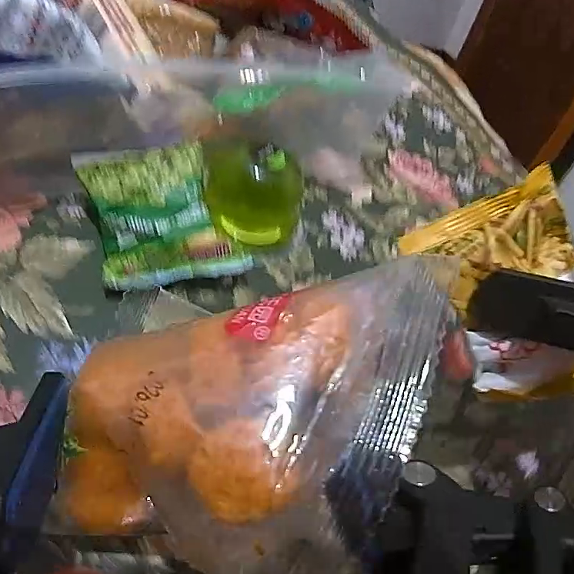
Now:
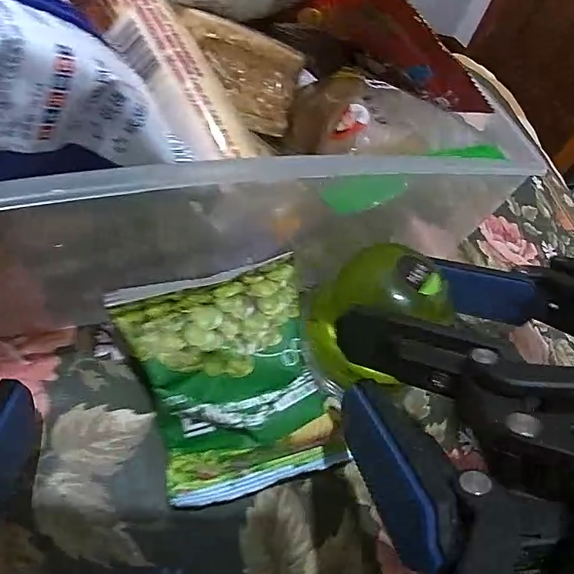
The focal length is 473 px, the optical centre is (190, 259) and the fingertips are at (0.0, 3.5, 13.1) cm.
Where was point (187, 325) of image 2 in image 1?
[123, 174]
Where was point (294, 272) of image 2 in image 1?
[200, 152]
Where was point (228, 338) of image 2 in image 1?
[150, 182]
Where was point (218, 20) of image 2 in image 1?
[152, 0]
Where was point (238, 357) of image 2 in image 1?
[156, 193]
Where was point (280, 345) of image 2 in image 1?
[185, 187]
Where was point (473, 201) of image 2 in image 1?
[352, 119]
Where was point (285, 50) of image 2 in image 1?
[201, 18]
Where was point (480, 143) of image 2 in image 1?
[351, 69]
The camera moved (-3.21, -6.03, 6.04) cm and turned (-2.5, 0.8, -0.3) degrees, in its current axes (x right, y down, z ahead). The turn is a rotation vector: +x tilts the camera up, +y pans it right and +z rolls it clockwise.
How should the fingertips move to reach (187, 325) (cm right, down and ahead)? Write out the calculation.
Same point in image 1: (123, 174)
Lens distortion: small
Corrected for the turn = (123, 174) rotated by (2.5, -0.8, 0.3) degrees = (116, 152)
Disparity in y = 152 - 325 = -173 px
Pixels from centre = 152 - 259 = -107 px
Depth = (focal length · move down - pixels from centre · move ahead) / disparity = (473 · (-6.03) - (-107) · 6.04) / (-173) = (-2852.19 - (-646.28)) / (-173) = -2205.91 / (-173) = 12.8 cm
Right of the camera = (x - centre x) · depth / focal length = (187 - 190) · 12.8 / 473 = -0.1 cm
Down from the camera = (y - centre y) · depth / focal length = (325 - 259) · 12.8 / 473 = 1.8 cm
Offset = (right, down, depth) - fingertips = (-0.1, 1.8, 12.8) - (0.0, 3.5, 13.1) = (-0.1, -1.7, -0.3) cm
Between the fingers? maybe
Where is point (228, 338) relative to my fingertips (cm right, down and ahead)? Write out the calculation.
Same point in image 1: (150, 182)
Lens distortion: small
Corrected for the turn = (150, 182) rotated by (2.5, -0.8, 0.3) degrees = (143, 160)
Disparity in y = 160 - 338 = -178 px
Pixels from centre = 160 - 259 = -99 px
Depth = (focal length · move down - pixels from centre · move ahead) / disparity = (473 · (-6.03) - (-99) · 6.04) / (-178) = (-2852.19 - (-597.96)) / (-178) = -2254.23 / (-178) = 12.7 cm
Right of the camera = (x - centre x) · depth / focal length = (228 - 190) · 12.7 / 473 = 1.0 cm
Down from the camera = (y - centre y) · depth / focal length = (338 - 259) · 12.7 / 473 = 2.1 cm
Offset = (right, down, depth) - fingertips = (1.0, 2.1, 12.7) - (0.0, 3.5, 13.1) = (1.0, -1.4, -0.4) cm
Between the fingers? maybe
